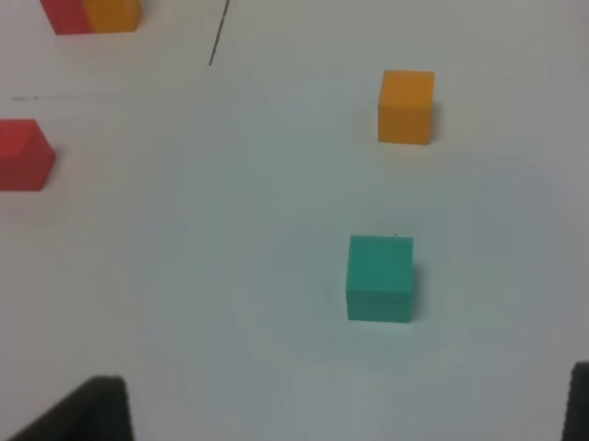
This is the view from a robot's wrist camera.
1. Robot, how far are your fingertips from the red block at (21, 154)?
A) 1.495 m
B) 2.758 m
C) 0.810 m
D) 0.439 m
D)
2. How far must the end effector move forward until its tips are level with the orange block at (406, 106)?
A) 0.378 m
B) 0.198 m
A)
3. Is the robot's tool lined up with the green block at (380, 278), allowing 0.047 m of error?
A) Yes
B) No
B)
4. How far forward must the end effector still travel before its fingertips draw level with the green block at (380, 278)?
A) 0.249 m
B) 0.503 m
A)
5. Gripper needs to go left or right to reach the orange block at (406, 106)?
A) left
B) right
B)
